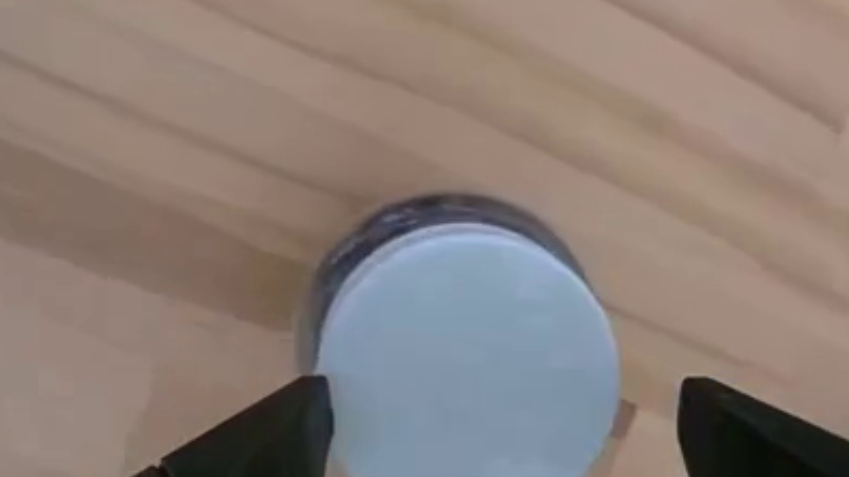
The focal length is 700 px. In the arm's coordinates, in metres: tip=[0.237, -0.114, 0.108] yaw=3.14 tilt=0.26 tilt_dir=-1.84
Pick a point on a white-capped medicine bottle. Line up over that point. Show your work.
White-capped medicine bottle: pixel (463, 387)
Where the gripper would land: (508, 391)
Gap right in the image: about -0.008 m
Gap up in the image: about 0.001 m
Image right, in the arm's axes = (cos(yaw), sin(yaw)) = (cos(3.14), sin(3.14)) = (-1.000, 0.002)
Image up, in the arm's axes = (-sin(yaw), cos(yaw)) = (-0.002, -1.000)
Move = gap right * image right + gap up * image up = -0.008 * (-1.000, 0.002) + 0.001 * (-0.002, -1.000) = (0.008, -0.001) m
Target = tip + move = (0.237, -0.114) + (0.008, -0.001) = (0.245, -0.115) m
Distance to move = sqrt(0.008^2 + (-0.001)^2) = 0.008 m
Lined up before the move (within 0.02 m)? 0.008 < 0.02, so yes
